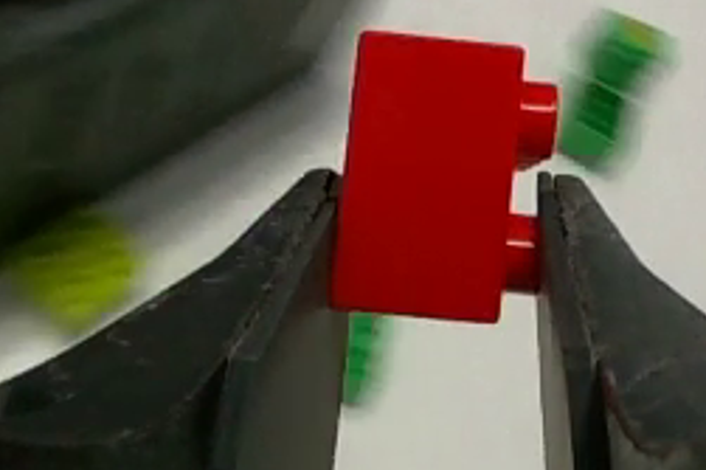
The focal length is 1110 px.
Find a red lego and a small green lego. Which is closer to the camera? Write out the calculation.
Red lego: at (445, 113), depth ≈ 12.9 cm
Small green lego: at (628, 49), depth ≈ 53.5 cm
Compare the depths: 12.9 < 53.5
Answer: red lego
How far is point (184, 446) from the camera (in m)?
0.066
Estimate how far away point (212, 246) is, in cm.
40.5
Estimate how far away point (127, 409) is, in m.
0.071
